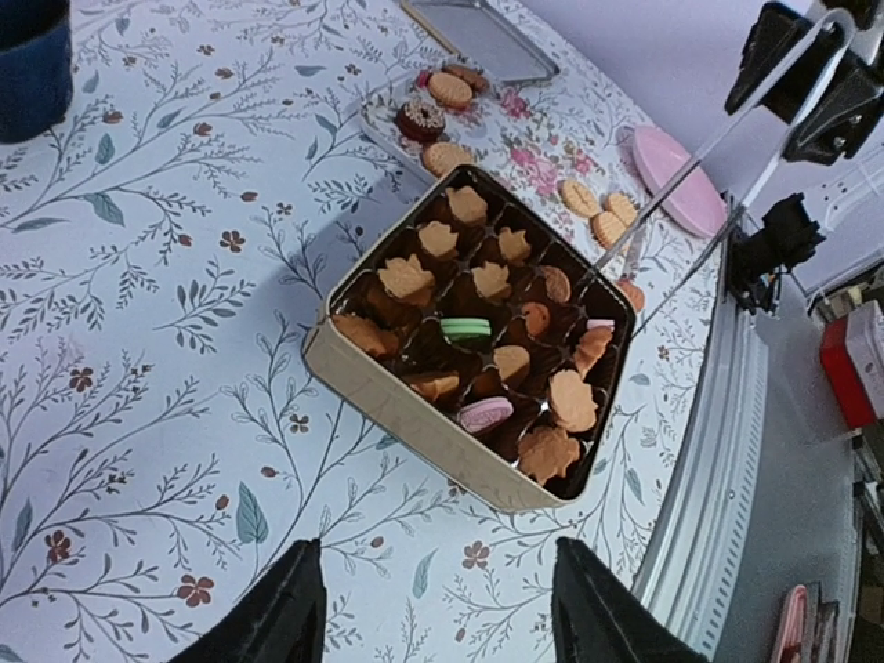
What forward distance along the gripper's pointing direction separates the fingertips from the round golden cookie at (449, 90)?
430 mm.
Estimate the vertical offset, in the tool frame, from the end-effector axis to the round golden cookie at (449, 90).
Up: 113 mm.
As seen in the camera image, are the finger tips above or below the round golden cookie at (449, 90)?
Below.
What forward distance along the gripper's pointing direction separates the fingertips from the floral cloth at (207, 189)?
233 mm.
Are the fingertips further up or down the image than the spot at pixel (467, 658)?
Up.
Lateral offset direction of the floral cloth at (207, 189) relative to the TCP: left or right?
Left.
